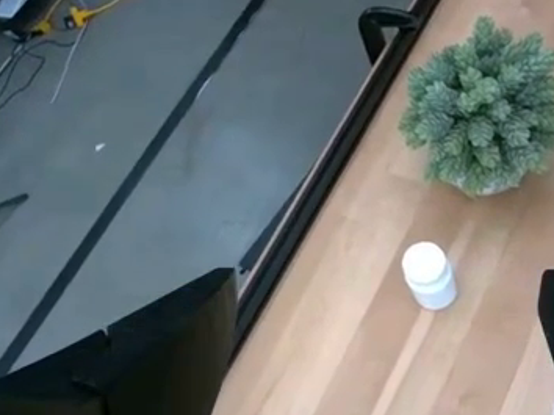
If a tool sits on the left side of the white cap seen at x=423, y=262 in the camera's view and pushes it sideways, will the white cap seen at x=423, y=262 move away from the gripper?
yes
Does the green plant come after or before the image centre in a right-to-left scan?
before
